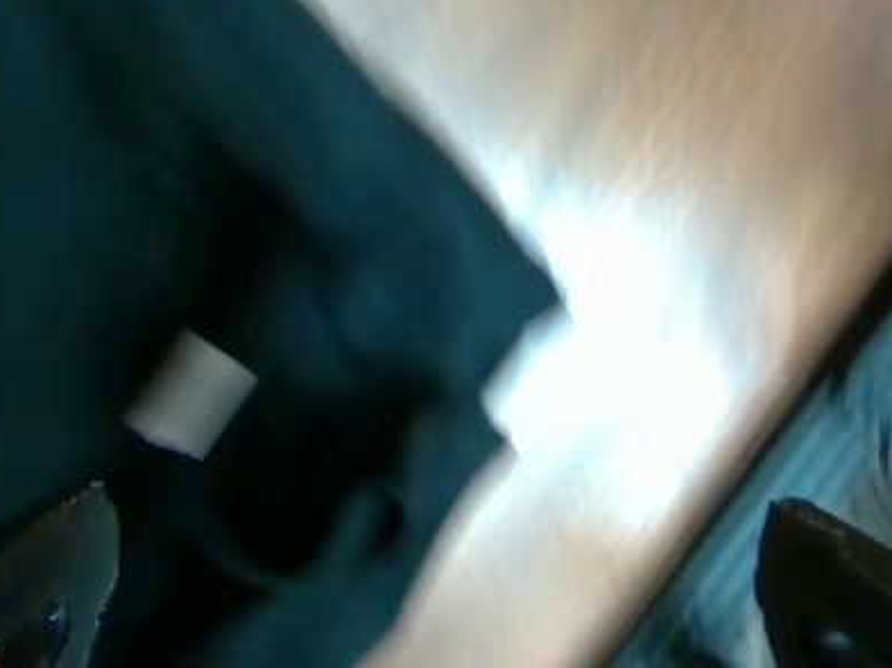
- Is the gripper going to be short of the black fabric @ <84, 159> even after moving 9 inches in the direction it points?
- Nope.
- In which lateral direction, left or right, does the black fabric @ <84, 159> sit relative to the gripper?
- Left.
